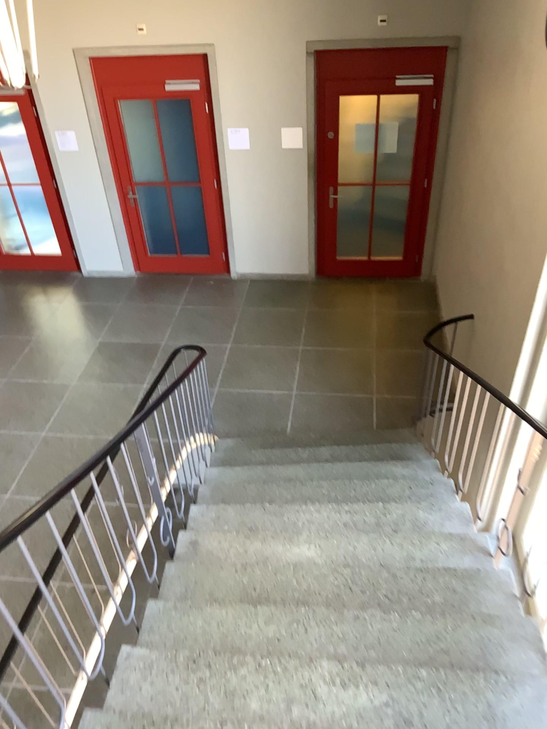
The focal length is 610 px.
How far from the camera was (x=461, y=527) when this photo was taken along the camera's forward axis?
3.32 meters

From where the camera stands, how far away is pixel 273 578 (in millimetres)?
2861

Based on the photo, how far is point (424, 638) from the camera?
242 centimetres

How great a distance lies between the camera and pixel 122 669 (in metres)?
2.19

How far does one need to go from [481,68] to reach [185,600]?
13.8 ft

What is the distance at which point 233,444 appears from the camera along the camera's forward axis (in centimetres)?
472

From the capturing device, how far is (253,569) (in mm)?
2936

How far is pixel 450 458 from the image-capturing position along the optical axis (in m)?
3.85

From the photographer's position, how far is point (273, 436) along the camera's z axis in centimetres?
480

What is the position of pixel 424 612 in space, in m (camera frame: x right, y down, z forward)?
(0.65, 1.09, 2.60)

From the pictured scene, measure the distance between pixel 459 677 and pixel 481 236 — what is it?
304 cm

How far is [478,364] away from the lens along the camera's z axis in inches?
167

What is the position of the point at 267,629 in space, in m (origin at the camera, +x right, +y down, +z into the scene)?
(-0.02, 1.11, 2.47)

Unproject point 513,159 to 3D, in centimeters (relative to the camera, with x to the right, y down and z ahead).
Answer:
(143, -117, 362)

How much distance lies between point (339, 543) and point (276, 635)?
79 centimetres

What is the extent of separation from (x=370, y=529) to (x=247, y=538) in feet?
2.17

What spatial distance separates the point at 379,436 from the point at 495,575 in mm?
2058
